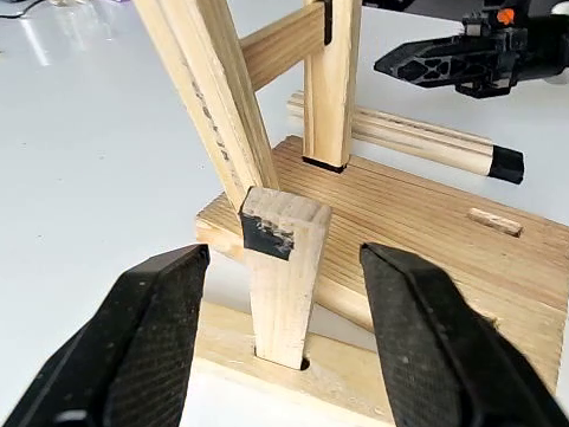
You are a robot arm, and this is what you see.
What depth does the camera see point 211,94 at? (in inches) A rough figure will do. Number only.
7
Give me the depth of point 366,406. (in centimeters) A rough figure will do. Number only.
18
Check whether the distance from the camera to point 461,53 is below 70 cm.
Yes.
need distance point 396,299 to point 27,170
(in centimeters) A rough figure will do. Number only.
37
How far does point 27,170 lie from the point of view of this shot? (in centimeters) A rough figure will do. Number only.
33
